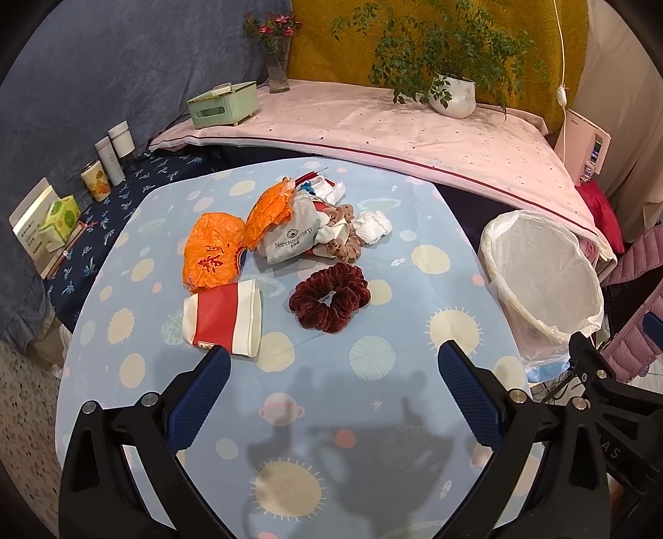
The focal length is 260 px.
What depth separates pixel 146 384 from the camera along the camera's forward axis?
222mm

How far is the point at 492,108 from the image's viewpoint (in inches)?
28.37

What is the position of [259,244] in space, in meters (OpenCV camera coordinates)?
(-0.091, -0.030, 0.308)

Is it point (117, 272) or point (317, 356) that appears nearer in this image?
point (317, 356)

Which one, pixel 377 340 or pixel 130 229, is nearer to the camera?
pixel 377 340

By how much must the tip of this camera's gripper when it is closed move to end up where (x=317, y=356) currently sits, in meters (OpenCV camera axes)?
(-0.015, 0.054, 0.118)

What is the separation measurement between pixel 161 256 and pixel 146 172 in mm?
557

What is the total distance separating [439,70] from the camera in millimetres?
587

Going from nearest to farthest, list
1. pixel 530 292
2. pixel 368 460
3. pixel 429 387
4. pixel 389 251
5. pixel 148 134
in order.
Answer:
pixel 368 460 < pixel 429 387 < pixel 389 251 < pixel 530 292 < pixel 148 134

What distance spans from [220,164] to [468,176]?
735 millimetres

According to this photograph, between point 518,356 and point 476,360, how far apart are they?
2.40 inches

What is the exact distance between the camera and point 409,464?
17.3cm

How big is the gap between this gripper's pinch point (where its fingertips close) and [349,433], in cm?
13.4

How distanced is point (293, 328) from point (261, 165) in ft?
1.280

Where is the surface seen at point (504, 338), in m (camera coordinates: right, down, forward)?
(0.200, 0.081, 0.240)

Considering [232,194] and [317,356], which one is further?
[232,194]

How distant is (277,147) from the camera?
1.769ft

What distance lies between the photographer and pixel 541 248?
0.368 meters

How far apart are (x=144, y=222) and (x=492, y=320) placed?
0.637 metres

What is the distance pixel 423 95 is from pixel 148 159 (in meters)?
1.003

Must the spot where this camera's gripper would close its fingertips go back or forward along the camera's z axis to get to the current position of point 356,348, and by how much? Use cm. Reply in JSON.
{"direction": "forward", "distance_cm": 12.2}

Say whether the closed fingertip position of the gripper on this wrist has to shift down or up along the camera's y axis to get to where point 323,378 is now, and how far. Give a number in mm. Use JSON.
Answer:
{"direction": "down", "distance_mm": 72}

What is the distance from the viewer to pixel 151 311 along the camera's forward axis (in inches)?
11.33

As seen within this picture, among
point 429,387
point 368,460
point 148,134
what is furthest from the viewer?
point 148,134

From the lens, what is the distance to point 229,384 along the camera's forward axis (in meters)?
0.229

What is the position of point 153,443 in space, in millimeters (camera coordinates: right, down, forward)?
(-49, 47, 44)

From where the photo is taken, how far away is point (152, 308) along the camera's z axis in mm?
290
